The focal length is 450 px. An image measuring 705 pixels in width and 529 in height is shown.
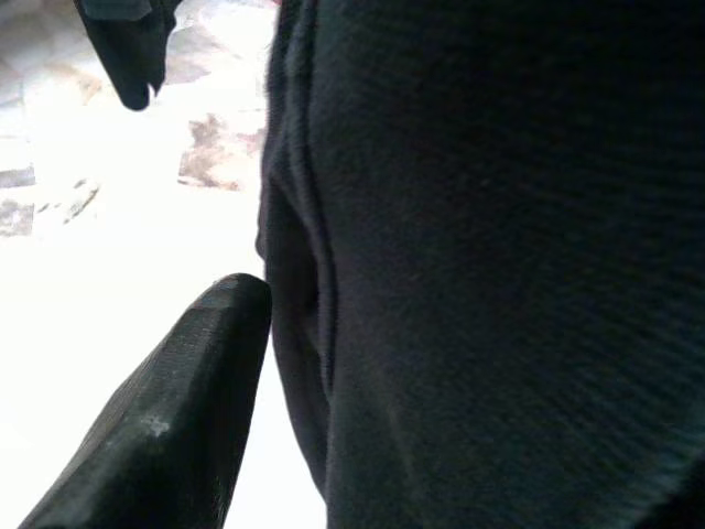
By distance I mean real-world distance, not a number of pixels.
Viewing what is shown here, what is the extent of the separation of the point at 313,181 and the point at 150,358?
0.120ft

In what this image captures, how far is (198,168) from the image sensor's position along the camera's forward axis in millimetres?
1020

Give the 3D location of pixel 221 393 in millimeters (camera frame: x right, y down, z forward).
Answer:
(-20, 20, 66)

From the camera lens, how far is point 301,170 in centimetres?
6.8

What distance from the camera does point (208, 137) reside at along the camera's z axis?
41.94 inches

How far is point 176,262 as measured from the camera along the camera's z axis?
2.960 feet

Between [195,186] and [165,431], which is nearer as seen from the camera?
[165,431]

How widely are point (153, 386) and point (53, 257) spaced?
1057 millimetres

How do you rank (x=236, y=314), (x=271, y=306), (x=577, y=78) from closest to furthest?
(x=577, y=78)
(x=236, y=314)
(x=271, y=306)

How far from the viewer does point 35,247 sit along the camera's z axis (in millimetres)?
938

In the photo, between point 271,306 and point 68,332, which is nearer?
point 271,306

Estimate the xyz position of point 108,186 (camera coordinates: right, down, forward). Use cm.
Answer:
(-57.0, -17.1, 100.6)

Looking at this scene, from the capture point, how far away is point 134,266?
0.903 m

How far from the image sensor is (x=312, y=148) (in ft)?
0.214

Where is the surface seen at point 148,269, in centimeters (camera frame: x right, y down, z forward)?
(-42.7, 1.5, 89.8)

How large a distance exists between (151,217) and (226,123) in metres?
0.300

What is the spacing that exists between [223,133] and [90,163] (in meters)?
0.317

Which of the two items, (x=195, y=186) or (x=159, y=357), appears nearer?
(x=159, y=357)

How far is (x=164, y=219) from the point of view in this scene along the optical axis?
3.130 feet

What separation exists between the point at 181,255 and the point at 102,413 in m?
0.910

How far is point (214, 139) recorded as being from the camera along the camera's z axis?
1060 mm

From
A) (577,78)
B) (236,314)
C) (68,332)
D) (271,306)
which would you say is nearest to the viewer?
(577,78)

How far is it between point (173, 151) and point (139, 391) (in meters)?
1.105
